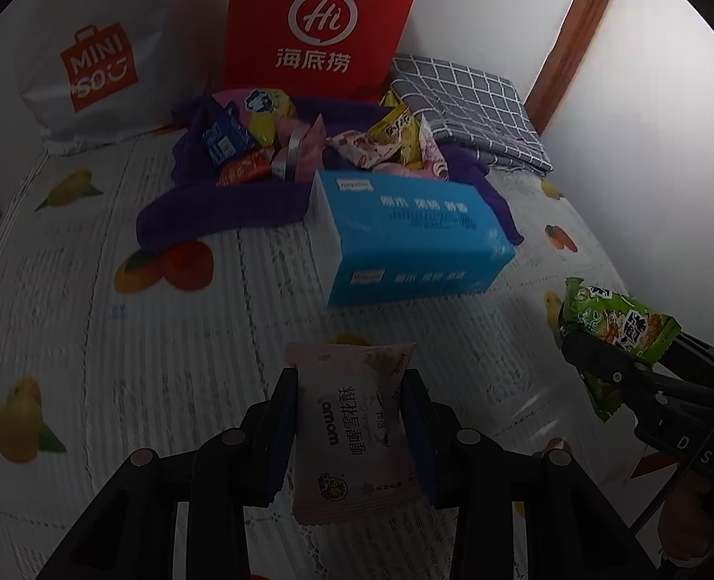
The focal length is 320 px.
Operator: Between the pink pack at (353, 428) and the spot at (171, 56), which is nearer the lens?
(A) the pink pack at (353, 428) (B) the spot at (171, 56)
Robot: (A) the pink pack at (353, 428)
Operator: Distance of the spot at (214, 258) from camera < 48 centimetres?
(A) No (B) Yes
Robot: (B) Yes
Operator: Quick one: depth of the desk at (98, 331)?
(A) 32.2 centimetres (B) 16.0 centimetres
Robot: (B) 16.0 centimetres
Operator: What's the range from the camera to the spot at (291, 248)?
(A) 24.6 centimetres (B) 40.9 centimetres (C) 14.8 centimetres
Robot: (A) 24.6 centimetres
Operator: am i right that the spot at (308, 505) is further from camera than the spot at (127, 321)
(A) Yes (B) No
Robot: (B) No
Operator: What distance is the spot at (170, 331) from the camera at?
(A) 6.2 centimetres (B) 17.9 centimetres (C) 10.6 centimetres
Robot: (B) 17.9 centimetres
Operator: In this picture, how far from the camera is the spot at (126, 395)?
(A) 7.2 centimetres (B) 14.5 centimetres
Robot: (B) 14.5 centimetres
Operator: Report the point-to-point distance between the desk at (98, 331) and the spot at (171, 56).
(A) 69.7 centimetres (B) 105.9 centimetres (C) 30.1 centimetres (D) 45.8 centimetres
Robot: (C) 30.1 centimetres
